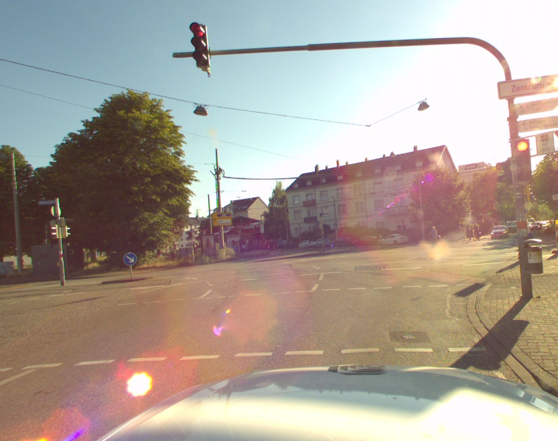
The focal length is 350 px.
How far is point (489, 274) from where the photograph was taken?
9.35 meters

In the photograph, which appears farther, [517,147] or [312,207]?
[312,207]

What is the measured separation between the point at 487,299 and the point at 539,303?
105 centimetres

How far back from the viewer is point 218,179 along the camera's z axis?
3525cm

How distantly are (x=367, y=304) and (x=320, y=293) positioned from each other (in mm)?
1898

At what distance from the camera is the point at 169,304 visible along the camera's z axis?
31.2ft

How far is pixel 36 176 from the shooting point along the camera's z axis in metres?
52.7

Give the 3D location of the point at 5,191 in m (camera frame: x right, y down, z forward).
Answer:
(-26.85, -2.80, 42.59)

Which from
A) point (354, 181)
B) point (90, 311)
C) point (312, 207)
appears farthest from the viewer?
point (312, 207)

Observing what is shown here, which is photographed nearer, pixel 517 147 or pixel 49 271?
pixel 517 147

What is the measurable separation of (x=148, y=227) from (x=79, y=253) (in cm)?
690

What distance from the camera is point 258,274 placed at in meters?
14.8

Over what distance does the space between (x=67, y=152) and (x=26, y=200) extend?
585 inches

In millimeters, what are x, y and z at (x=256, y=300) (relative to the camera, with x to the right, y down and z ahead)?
(-460, 1934, 8826)

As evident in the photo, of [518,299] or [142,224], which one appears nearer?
[518,299]

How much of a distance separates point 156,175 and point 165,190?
5.63 ft

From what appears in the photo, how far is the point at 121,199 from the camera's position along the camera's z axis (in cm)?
3484

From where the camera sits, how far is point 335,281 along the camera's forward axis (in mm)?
10549

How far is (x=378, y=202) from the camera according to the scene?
2682 inches

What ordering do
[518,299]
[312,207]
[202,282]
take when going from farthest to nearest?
[312,207] > [202,282] > [518,299]

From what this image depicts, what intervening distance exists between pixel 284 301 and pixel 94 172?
1071 inches

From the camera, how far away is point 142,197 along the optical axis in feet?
115

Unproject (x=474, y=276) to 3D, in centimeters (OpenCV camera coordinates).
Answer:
(576, 163, 933)
